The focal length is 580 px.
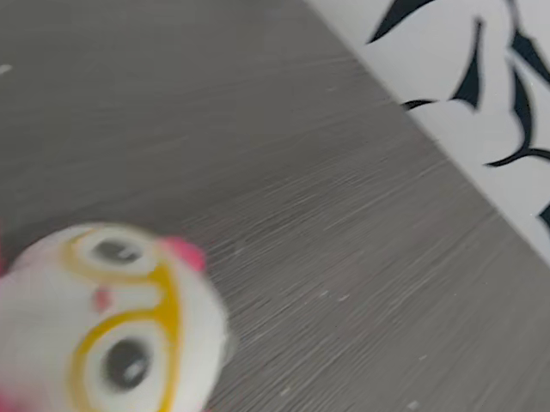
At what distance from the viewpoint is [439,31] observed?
73.8 centimetres

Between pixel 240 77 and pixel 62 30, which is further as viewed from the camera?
pixel 240 77

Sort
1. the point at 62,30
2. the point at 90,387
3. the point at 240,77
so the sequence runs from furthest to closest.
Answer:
the point at 240,77 → the point at 62,30 → the point at 90,387

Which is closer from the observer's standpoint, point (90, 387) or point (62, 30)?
point (90, 387)

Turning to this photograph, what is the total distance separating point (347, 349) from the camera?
1.471 feet

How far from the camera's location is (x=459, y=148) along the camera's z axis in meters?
0.76

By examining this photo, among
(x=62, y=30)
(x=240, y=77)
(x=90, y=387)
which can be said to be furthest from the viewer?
(x=240, y=77)

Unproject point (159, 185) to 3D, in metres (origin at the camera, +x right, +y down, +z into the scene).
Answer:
(-0.080, -0.015, 0.483)

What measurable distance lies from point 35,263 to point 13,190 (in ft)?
0.42

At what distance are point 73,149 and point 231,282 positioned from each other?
14.5 cm

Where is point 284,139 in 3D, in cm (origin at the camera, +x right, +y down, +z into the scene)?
(1.4, -6.1, 58.0)

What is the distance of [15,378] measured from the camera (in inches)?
11.68

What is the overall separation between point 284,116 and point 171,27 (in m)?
0.14

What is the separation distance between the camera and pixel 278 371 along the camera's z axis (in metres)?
0.42

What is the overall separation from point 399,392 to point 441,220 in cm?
21.8

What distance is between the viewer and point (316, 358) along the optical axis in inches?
17.08

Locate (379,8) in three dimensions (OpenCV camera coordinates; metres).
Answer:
(0.148, -0.260, 0.792)

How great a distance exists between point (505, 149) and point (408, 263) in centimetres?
27.9

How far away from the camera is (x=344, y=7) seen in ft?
2.74

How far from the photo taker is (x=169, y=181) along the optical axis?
1.609 ft

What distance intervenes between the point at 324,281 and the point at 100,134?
0.20m

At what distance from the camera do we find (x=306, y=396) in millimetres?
411
